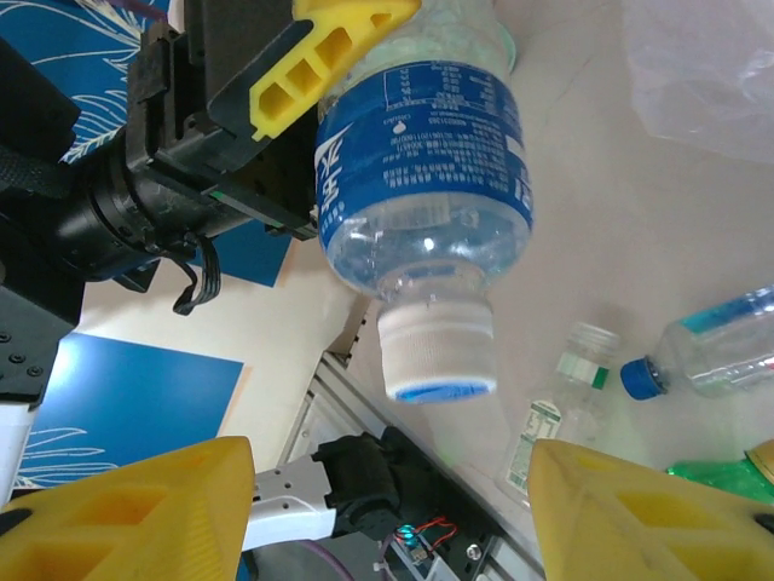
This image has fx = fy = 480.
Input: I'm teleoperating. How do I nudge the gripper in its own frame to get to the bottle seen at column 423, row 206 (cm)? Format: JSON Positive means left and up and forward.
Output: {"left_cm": -0.8, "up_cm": 3.5, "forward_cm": 5.4}
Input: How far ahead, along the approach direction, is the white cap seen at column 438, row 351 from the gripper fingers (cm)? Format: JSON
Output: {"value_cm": 3.5}
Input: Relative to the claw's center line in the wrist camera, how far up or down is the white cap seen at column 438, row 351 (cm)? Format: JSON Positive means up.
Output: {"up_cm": 0.2}
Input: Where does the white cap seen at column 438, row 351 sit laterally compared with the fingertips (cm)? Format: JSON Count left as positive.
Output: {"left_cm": -1.2}
